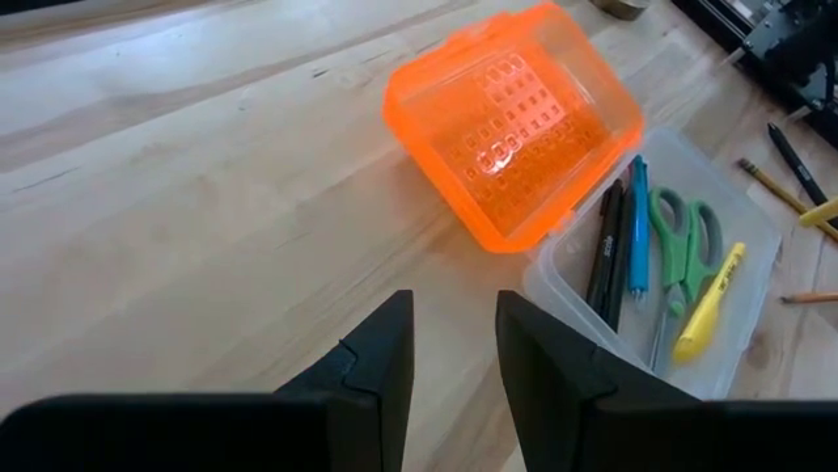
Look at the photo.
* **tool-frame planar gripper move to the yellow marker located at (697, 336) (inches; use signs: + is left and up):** -7.0, -4.1
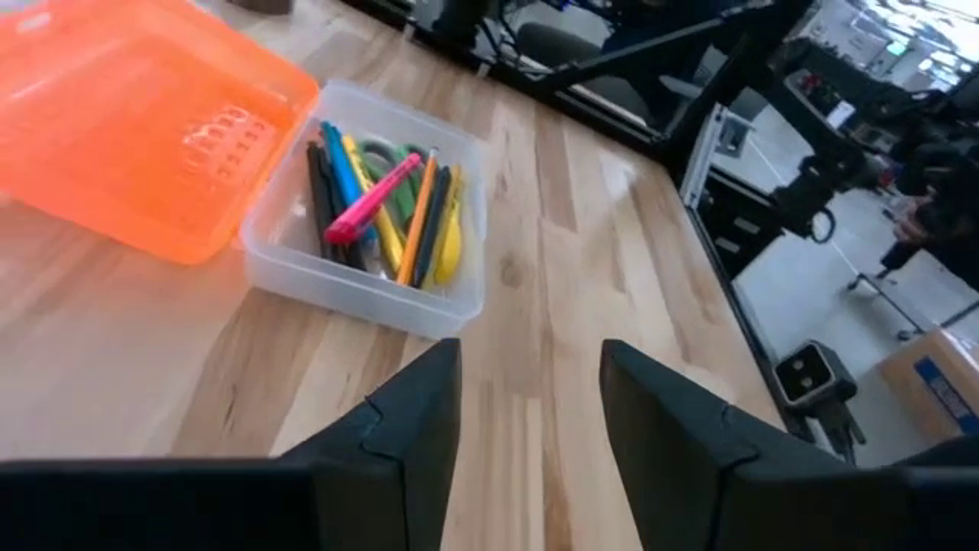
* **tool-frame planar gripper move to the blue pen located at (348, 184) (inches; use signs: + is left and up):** 4.4, 0.1
